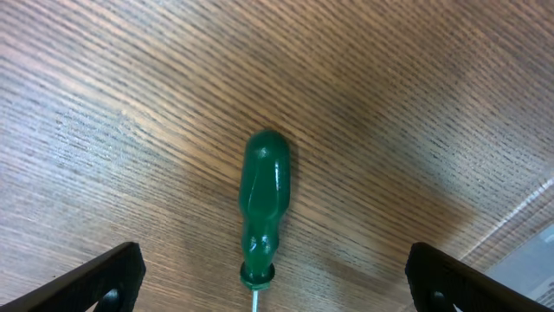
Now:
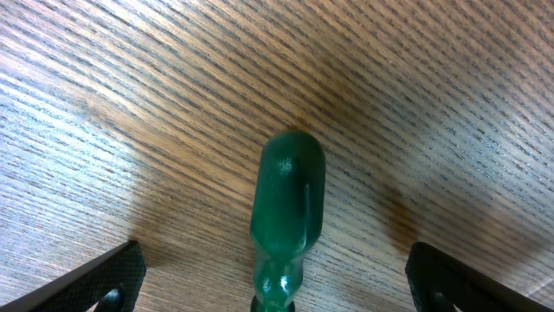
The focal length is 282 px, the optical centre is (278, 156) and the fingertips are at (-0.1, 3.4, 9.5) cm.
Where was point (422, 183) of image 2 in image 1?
[366, 169]
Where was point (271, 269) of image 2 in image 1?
[254, 231]
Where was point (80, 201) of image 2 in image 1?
[110, 185]
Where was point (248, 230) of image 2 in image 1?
[237, 207]
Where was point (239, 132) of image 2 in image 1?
[230, 132]
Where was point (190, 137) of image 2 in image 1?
[195, 135]
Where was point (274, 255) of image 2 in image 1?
[255, 219]
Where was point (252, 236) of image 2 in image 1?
[239, 207]
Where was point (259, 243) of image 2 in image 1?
[244, 209]
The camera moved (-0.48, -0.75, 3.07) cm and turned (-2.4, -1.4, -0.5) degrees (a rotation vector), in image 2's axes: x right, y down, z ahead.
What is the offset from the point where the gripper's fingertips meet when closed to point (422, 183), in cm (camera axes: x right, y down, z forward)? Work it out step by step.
Match in image 1: (366, 169)
Lens distortion: small
Corrected for the turn = (366, 169) rotated by (2.4, 1.4, 0.5) degrees = (373, 158)
Disparity in x = 373 - 422 = -49 px
Pixels from centre = 373 - 278 = 95 px
Depth = (focal length × move right - pixels from centre × move ahead) / disparity = (282 × (-0.48) - 95 × 3.07) / (-49) = (-135.36 - 291.65) / (-49) = -427.01 / (-49) = 8.7 cm
Right of the camera = (x - centre x) × depth / focal length = (422 - 278) × 8.7 / 282 = 4.4 cm
Down from the camera = (y - centre y) × depth / focal length = (183 - 156) × 8.7 / 282 = 0.8 cm
From the fingertips = (right, down, depth) - fingertips = (4.4, 0.8, 8.7) - (-0.1, 3.4, 9.5) = (4.5, -2.6, -0.8) cm
Between the fingers? no
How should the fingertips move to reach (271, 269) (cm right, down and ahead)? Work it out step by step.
Match in image 1: (254, 231)
Lens distortion: small
Corrected for the turn = (254, 231) rotated by (2.4, 1.4, 0.5) degrees = (261, 218)
Disparity in y = 218 - 269 = -51 px
Pixels from centre = 218 - 156 = 62 px
Depth = (focal length × move down - pixels from centre × move ahead) / disparity = (282 × (-0.75) - 62 × 3.07) / (-51) = (-211.5 - 190.34) / (-51) = -401.84 / (-51) = 7.9 cm
Right of the camera = (x - centre x) × depth / focal length = (271 - 278) × 7.9 / 282 = -0.2 cm
Down from the camera = (y - centre y) × depth / focal length = (269 - 156) × 7.9 / 282 = 3.2 cm
From the fingertips = (right, down, depth) - fingertips = (-0.2, 3.2, 7.9) - (-0.1, 3.4, 9.5) = (-0.1, -0.2, -1.6) cm
Between the fingers? yes
